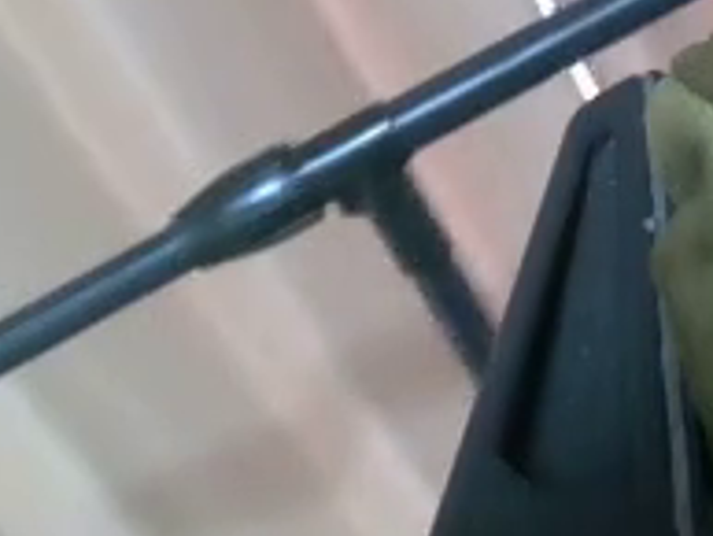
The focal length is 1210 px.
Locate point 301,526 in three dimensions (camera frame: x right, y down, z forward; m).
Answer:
(-0.032, 0.170, 0.843)

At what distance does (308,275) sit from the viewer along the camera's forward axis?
74.0 centimetres

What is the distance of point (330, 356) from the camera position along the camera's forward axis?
0.764 meters

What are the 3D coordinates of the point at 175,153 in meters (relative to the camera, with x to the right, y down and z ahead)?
(-0.095, -0.065, 0.693)

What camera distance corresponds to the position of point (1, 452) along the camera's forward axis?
0.807 meters

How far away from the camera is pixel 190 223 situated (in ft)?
1.494

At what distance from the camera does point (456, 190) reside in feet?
2.489

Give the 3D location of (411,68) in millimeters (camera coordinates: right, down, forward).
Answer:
(33, -116, 696)

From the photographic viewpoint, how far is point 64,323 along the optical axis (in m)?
0.472

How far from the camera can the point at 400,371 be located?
77.8 centimetres

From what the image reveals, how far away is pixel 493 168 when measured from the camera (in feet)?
2.404

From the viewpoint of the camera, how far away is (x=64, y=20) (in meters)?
0.664
